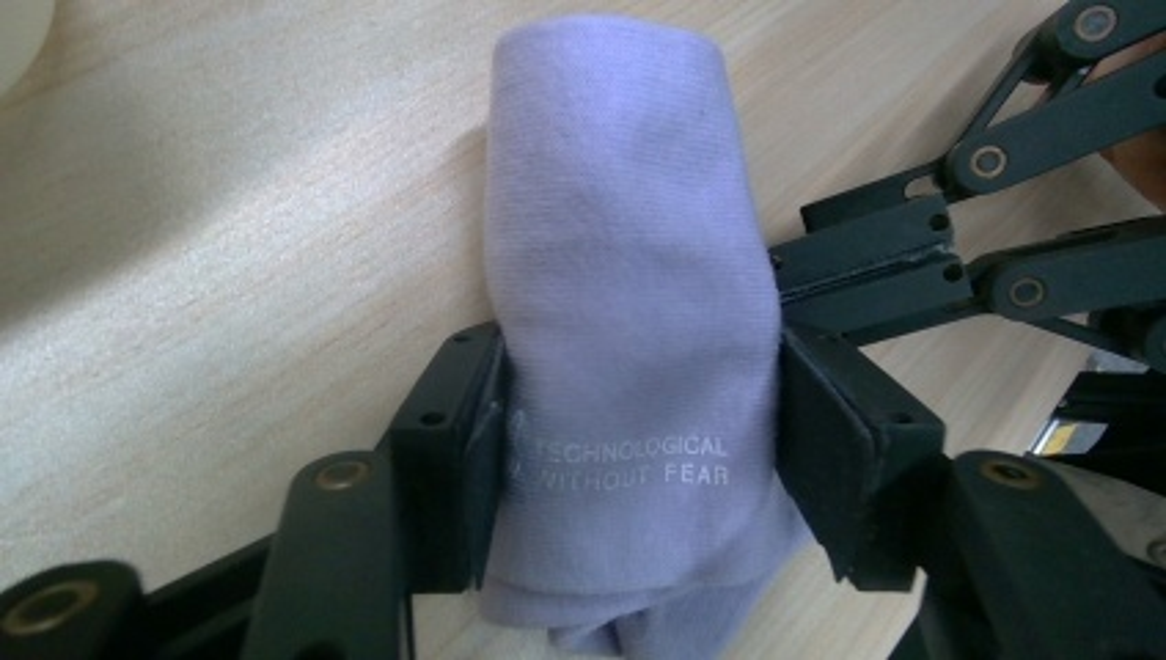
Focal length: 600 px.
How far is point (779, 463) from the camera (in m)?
0.09
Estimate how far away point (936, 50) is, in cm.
16.5
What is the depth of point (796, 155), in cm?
14.1
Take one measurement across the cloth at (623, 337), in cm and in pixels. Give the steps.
Physical size ≈ 3.8 cm
Opposite edges: (503, 337), (775, 339)
Size in pixels = √((775 - 503)² + (339 - 337)²) = 272 px
